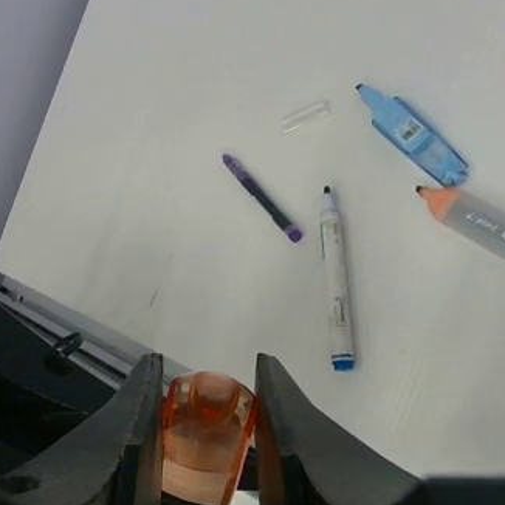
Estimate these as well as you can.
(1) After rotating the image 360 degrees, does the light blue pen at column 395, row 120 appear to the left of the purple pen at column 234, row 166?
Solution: no
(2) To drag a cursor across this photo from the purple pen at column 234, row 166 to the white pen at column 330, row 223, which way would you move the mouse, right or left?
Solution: right
